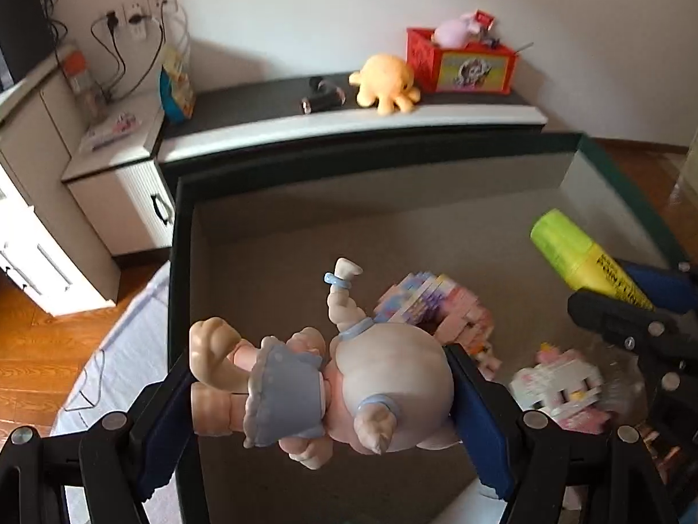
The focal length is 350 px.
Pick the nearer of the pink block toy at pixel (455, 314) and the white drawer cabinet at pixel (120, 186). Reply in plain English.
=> the pink block toy
